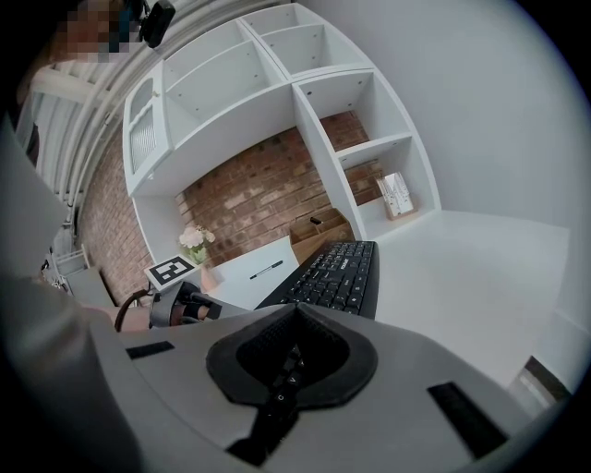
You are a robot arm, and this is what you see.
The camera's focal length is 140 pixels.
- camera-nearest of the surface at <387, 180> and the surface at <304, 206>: The surface at <387, 180>
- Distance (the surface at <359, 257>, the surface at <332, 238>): 134 mm
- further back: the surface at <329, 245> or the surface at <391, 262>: The surface at <329, 245>
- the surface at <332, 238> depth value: 412 mm
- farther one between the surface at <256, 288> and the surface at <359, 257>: The surface at <256, 288>
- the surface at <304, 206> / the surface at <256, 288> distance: 410 mm
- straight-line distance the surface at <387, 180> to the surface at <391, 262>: 299 mm
